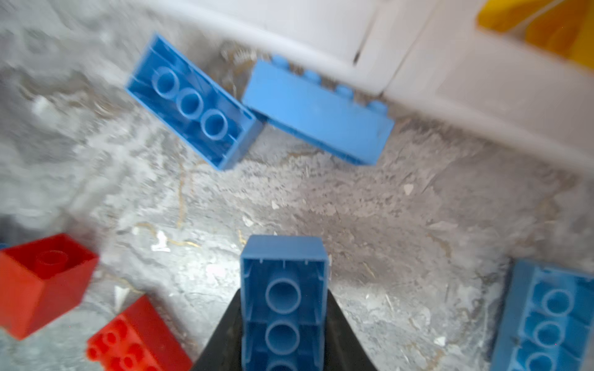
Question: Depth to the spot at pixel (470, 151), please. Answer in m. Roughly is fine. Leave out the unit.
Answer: 0.11

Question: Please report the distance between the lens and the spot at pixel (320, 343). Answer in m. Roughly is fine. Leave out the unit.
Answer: 0.07

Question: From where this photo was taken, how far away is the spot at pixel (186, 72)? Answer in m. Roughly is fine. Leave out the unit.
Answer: 0.11

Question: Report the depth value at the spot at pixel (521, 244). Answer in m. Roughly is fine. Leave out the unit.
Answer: 0.11

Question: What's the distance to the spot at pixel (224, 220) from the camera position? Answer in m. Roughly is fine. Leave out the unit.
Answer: 0.13

